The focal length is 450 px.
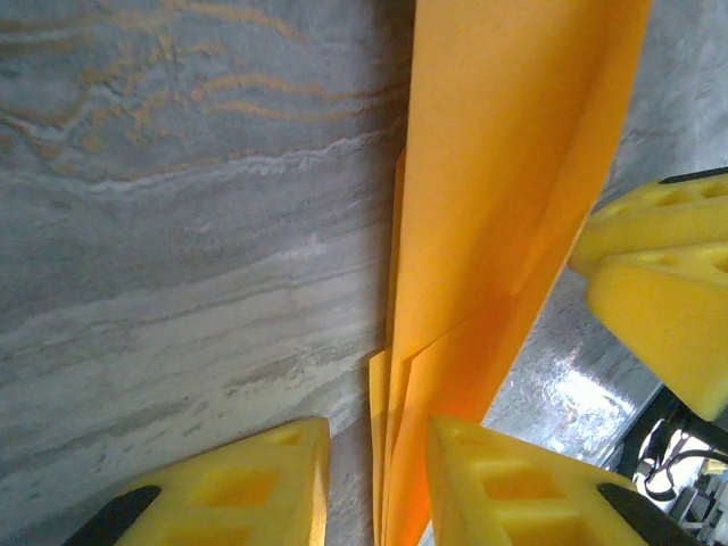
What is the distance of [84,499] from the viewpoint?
2.59 inches

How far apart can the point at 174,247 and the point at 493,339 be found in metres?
0.090

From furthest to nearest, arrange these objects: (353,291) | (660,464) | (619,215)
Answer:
(660,464), (619,215), (353,291)

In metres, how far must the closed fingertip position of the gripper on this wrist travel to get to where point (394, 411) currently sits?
0.013

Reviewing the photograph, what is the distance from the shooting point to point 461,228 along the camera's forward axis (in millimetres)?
99

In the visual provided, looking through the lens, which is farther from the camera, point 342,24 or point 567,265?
point 567,265

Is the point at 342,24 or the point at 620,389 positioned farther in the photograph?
the point at 620,389

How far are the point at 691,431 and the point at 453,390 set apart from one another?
338mm

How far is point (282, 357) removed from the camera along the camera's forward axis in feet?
0.266

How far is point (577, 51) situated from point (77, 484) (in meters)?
0.129

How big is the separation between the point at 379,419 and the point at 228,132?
0.236 ft

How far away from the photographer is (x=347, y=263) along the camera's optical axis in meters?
0.084

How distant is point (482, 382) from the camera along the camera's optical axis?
0.127 meters

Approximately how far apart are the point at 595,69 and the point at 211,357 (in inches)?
4.45

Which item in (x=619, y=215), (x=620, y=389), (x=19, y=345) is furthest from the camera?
(x=620, y=389)

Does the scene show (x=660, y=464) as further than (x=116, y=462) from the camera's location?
Yes

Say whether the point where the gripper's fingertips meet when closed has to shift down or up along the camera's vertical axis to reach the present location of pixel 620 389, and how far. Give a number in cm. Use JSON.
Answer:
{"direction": "down", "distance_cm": 3.0}

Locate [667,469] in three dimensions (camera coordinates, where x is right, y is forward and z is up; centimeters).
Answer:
(22.5, 33.3, -14.8)

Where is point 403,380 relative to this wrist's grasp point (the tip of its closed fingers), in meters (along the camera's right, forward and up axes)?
(0.006, 0.010, 0.010)

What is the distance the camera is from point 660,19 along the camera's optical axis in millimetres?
132

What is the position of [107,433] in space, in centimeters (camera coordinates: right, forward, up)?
(-3.8, 6.5, -2.3)

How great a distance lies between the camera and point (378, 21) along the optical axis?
71 millimetres

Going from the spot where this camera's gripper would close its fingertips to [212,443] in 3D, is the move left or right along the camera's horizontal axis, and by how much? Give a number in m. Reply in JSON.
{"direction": "left", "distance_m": 0.029}

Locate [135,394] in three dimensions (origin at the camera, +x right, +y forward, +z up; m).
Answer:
(-0.035, 0.065, -0.018)

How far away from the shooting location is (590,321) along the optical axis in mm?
179

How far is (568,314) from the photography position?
16.1 centimetres

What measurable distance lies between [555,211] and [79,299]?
11.2 centimetres
